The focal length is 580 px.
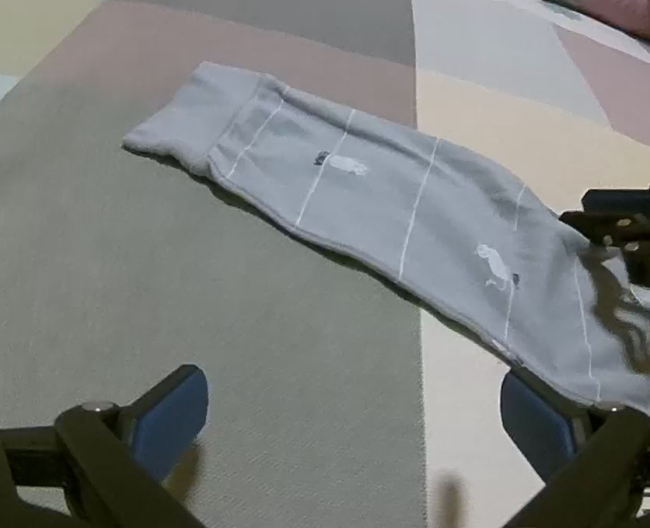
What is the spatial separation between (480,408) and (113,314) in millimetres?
145

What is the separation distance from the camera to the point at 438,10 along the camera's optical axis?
509 mm

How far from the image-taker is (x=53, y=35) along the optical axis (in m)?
0.332

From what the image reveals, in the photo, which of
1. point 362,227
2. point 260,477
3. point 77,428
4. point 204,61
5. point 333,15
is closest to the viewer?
point 77,428

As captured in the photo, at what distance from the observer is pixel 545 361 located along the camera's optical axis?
239 millimetres

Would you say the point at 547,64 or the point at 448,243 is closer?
the point at 448,243

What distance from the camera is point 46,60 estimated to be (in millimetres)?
311

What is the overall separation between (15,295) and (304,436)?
0.401 ft

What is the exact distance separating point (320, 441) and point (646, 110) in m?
0.470

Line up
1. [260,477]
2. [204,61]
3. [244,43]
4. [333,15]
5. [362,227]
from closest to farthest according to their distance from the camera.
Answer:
[260,477]
[362,227]
[204,61]
[244,43]
[333,15]

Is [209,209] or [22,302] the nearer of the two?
[22,302]

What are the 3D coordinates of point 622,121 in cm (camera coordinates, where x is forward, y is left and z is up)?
(44.3, -25.7, 12.2)

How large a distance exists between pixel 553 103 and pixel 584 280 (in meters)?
0.204

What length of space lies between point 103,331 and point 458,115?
0.270 m

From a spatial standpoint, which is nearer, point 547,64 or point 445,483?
point 445,483

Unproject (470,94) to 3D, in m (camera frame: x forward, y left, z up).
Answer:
(0.398, -0.105, 0.123)

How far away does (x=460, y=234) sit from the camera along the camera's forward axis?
11.19 inches

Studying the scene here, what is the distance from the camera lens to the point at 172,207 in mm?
252

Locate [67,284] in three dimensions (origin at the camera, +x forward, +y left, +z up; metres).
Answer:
(0.210, 0.101, -0.009)

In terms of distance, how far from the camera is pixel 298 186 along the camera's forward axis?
0.912 feet

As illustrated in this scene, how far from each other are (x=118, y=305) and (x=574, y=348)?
0.651 ft

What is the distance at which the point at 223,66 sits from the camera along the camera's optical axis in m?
0.332

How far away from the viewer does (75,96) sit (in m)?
0.293
